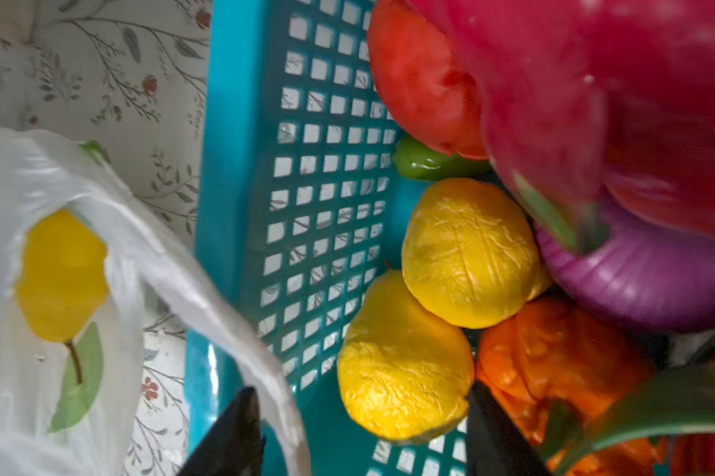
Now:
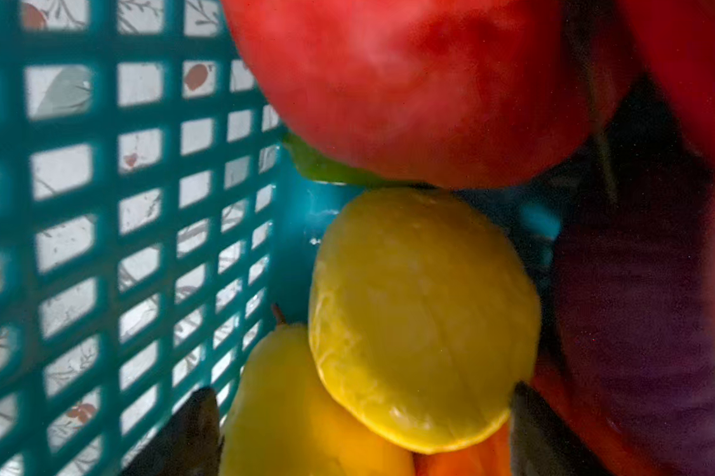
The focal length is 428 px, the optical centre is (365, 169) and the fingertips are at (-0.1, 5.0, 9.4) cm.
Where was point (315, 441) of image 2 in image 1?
[410, 316]
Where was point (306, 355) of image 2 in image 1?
[401, 282]
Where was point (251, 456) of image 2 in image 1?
[372, 320]
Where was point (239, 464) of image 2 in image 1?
[365, 324]
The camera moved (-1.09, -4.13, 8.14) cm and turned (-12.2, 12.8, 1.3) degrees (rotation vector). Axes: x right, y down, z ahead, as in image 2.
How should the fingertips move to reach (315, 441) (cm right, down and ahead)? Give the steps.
Match in image 1: (410, 316)
Lens distortion: small
With the camera's turn undone = (410, 316) rotated by (12.2, -12.8, -1.3) degrees = (316, 220)
Parallax in y = 220 - 441 = -221 px
Pixels from centre = 220 - 169 = 51 px
Depth = (focal length * move down - pixels from centre * move ahead) / parallax = (428 * (-4.13) - 51 * 8.14) / (-221) = (-1767.64 - 415.14) / (-221) = -2182.78 / (-221) = 9.9 cm
Right of the camera ~ -1.2 cm
Down from the camera ~ 5.9 cm
Offset = (right, down, depth) - fingertips = (-1.2, 5.9, 9.9) - (-0.1, 5.0, 9.4) = (-1.1, 0.9, 0.5) cm
Between the fingers? yes
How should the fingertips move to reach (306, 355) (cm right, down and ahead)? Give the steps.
Match in image 1: (401, 282)
Lens distortion: small
With the camera's turn undone = (401, 282) rotated by (12.2, -12.8, -1.3) degrees = (306, 189)
Parallax in y = 189 - 355 = -166 px
Pixels from centre = 189 - 169 = 20 px
Depth = (focal length * move down - pixels from centre * move ahead) / parallax = (428 * (-4.13) - 20 * 8.14) / (-166) = (-1767.64 - 162.8) / (-166) = -1930.44 / (-166) = 11.6 cm
Right of the camera ~ -1.6 cm
Down from the camera ~ 4.7 cm
Offset = (right, down, depth) - fingertips = (-1.6, 4.7, 11.6) - (-0.1, 5.0, 9.4) = (-1.5, -0.3, 2.2) cm
Between the fingers? no
